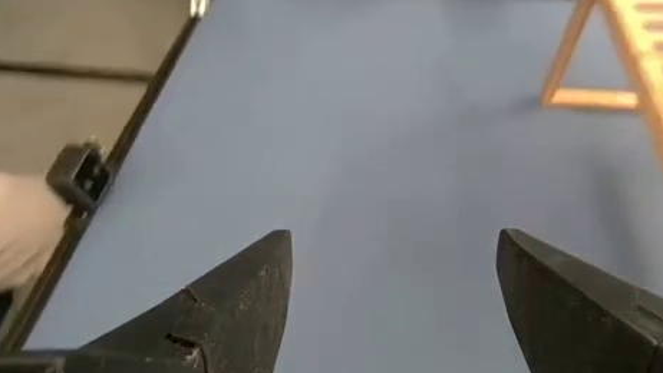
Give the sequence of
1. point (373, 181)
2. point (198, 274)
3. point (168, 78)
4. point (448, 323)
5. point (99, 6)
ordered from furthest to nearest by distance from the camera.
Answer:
point (99, 6) > point (168, 78) > point (373, 181) > point (198, 274) > point (448, 323)

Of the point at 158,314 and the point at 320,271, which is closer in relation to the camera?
the point at 158,314

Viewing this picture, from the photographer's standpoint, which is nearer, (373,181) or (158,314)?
(158,314)

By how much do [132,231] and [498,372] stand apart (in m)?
0.347

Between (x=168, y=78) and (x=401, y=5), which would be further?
(x=401, y=5)

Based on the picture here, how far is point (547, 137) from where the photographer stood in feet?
1.642

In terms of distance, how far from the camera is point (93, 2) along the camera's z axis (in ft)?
7.303

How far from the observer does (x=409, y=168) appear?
19.02 inches

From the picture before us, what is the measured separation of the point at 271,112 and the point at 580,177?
1.122 ft

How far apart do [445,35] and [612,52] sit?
0.218m

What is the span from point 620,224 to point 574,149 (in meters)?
0.096

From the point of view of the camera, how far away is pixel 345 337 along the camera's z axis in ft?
1.269

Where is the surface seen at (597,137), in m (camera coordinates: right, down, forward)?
(0.297, -0.055, 0.498)

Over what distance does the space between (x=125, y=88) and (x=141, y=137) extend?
1.478 m

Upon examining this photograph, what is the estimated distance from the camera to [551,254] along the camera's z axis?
0.087 meters

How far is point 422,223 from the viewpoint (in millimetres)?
444

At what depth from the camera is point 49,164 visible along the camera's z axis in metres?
1.620

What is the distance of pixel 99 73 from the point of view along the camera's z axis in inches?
74.89

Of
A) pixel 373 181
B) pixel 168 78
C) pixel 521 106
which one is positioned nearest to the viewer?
pixel 373 181

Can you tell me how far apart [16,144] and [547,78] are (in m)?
1.788

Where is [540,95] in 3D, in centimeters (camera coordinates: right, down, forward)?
(25.0, -10.9, 53.9)

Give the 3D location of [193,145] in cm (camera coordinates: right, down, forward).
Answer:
(-14.9, -4.5, 51.3)

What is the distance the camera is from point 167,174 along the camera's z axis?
1.606 feet
